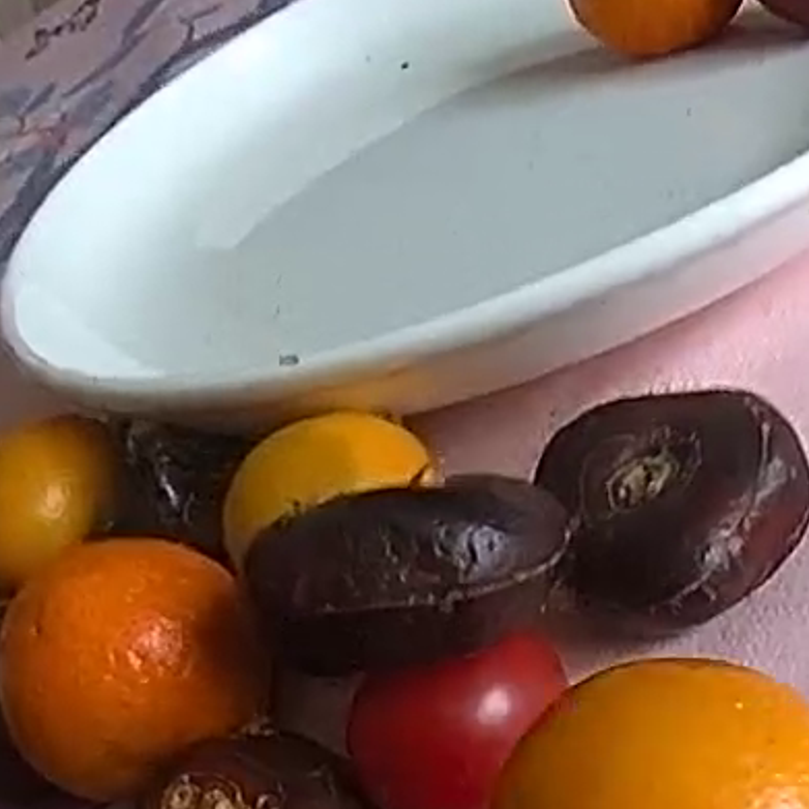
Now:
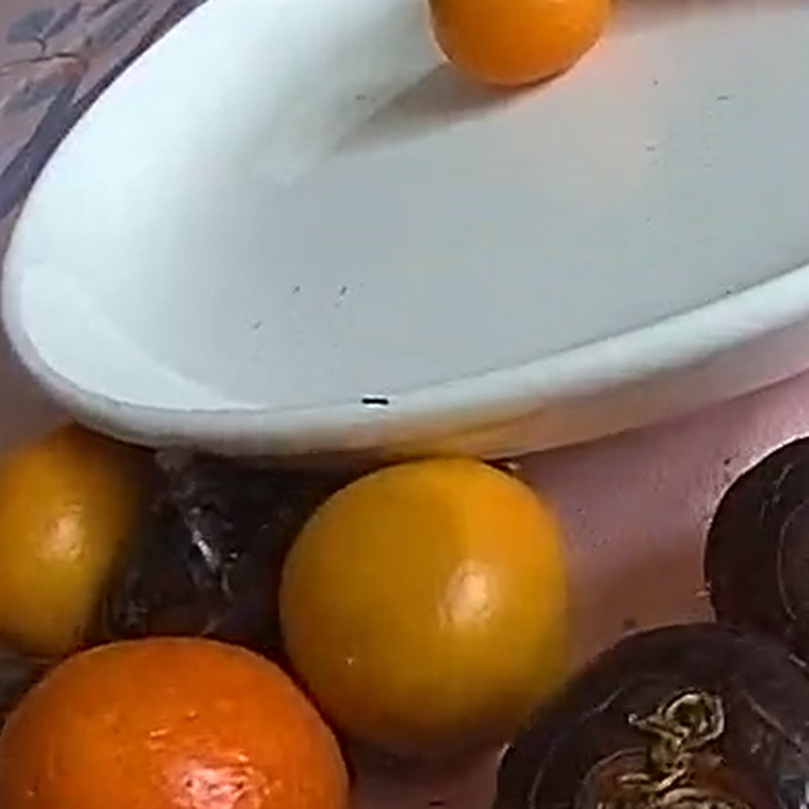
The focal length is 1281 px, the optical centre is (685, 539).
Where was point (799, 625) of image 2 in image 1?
[591, 528]
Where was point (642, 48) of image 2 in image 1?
[530, 117]
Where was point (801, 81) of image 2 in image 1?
[652, 145]
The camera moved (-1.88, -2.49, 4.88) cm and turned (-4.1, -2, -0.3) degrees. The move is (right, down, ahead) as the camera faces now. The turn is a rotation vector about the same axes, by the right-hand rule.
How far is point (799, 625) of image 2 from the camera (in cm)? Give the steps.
Match in image 1: (591, 528)
Lens distortion: small
Corrected for the turn = (591, 528) rotated by (4.1, 2, 0.3) degrees = (636, 436)
Shift in y = 436 - 625 = -189 px
Pixels from centre = 436 - 539 = -103 px
Depth = (focal length * move down - pixels from centre * move ahead) / shift = (1281 * (-2.49) - (-103) * 4.88) / (-189) = (-3189.69 - (-502.64)) / (-189) = -2687.05 / (-189) = 14.2 cm
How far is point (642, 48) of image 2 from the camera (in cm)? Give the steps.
Match in image 1: (530, 117)
Lens distortion: too large to triangulate
Estimated depth ~ 25.5 cm
